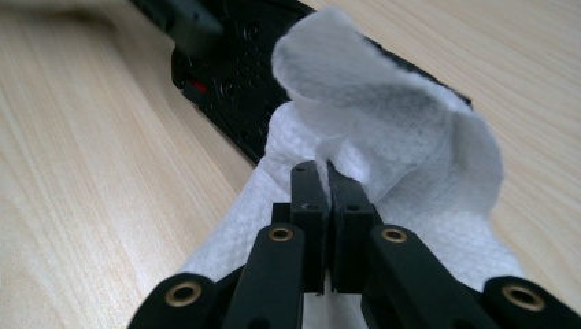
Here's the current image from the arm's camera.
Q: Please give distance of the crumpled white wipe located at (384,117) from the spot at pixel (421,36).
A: Approximately 0.17 m
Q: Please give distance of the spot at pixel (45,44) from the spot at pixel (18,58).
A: Approximately 0.02 m
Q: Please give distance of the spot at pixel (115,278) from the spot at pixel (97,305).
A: Approximately 0.01 m
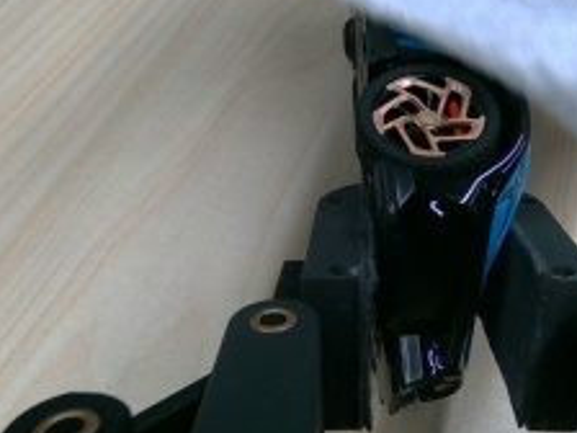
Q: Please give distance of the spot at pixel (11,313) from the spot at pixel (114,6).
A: Approximately 0.11 m
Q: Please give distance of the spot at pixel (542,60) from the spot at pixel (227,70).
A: Approximately 0.12 m
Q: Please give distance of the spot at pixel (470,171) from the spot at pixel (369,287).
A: Approximately 0.02 m
